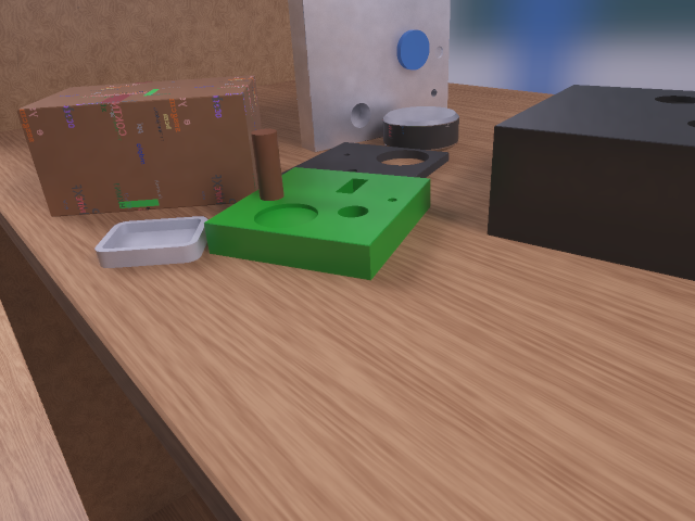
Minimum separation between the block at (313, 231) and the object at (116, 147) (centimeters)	2.4
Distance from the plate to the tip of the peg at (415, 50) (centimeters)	0.7
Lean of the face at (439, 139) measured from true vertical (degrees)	0
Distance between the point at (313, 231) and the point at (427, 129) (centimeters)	27.1
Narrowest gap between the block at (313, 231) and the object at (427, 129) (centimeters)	14.2
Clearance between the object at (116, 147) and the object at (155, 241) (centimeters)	5.7
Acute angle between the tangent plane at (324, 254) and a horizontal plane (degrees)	90
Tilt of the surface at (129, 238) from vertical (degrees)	89
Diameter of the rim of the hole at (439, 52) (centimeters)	1.3
